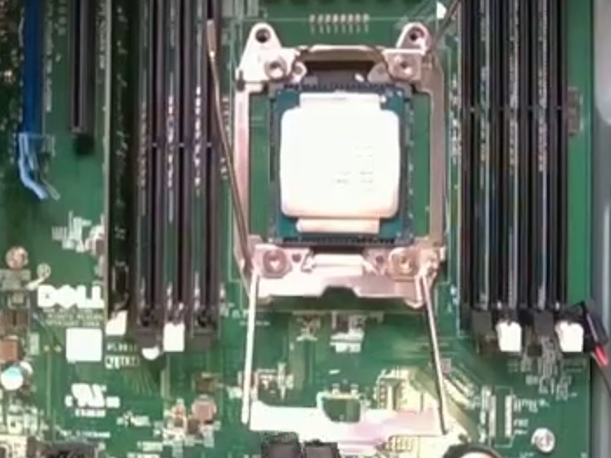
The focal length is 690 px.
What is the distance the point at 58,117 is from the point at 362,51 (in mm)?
116

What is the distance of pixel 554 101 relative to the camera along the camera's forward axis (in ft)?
0.827

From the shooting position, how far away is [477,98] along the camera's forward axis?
0.828 feet

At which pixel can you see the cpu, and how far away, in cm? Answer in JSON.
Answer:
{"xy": [340, 161], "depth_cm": 24.6}

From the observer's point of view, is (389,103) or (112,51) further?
(389,103)

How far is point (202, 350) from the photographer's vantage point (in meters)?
0.255

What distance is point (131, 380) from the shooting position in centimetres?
25.5

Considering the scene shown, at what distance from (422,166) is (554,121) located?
49mm

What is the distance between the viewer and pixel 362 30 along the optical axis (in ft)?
0.830

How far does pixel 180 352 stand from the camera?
10.03 inches

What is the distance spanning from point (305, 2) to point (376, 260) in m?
0.099

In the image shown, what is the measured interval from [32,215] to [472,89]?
170 mm

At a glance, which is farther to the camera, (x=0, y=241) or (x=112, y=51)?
(x=0, y=241)

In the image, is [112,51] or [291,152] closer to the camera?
[112,51]

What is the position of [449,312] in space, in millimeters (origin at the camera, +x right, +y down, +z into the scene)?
(52, 30, 257)

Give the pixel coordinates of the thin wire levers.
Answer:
(436, 371)

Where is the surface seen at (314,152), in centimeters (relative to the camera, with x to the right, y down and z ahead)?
(0.3, -2.8, 24.6)

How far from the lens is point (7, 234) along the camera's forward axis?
252 millimetres

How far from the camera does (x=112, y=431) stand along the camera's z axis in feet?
0.837

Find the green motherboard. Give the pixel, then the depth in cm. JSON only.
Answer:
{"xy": [72, 371], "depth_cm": 25.4}
